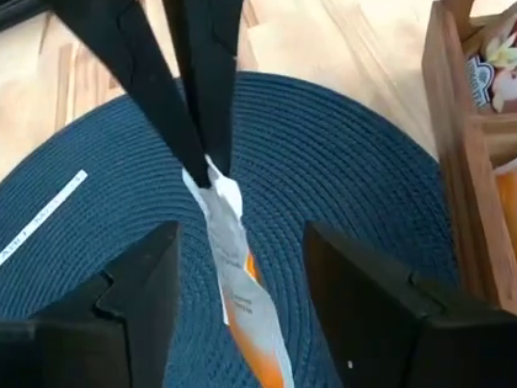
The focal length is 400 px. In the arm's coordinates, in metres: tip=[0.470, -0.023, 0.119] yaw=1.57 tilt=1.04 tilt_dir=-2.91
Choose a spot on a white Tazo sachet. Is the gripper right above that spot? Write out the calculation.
White Tazo sachet: pixel (254, 322)
Spot straight below the gripper: (247, 235)
Error right in the image ≈ -0.001 m
Error up in the image ≈ -0.022 m
Image right, in the arm's axes = (cos(yaw), sin(yaw)) = (cos(1.57), sin(1.57)) = (0.001, 1.000)
Image up, in the arm's axes = (-sin(yaw), cos(yaw)) = (-1.000, 0.001)
Move = error right × image right + error up × image up = -0.001 × (0.001, 1.000) + (-0.022) × (-1.000, 0.001) = (0.022, -0.001) m
Goal = tip + move = (0.470, -0.023) + (0.022, -0.001) = (0.492, -0.024) m
Distance to move = √(0.022² + (-0.001)²) = 0.022 m
Lined up (within 0.02 m)? 0.022 ≥ 0.02, so no
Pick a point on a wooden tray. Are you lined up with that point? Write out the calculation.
Wooden tray: pixel (480, 141)
Spot straight below the gripper: (247, 235)
Error right in the image ≈ 0.088 m
Error up in the image ≈ 0.061 m
Image right, in the arm's axes = (cos(yaw), sin(yaw)) = (cos(1.57), sin(1.57)) = (0.001, 1.000)
Image up, in the arm's axes = (-sin(yaw), cos(yaw)) = (-1.000, 0.001)
Move = error right × image right + error up × image up = 0.088 × (0.001, 1.000) + 0.061 × (-1.000, 0.001) = (-0.061, 0.088) m
Goal = tip + move = (0.470, -0.023) + (-0.061, 0.088) = (0.409, 0.065) m
Distance to move = √((-0.061)² + 0.088²) = 0.107 m
Lined up (within 0.02 m)? 0.107 ≥ 0.02, so no
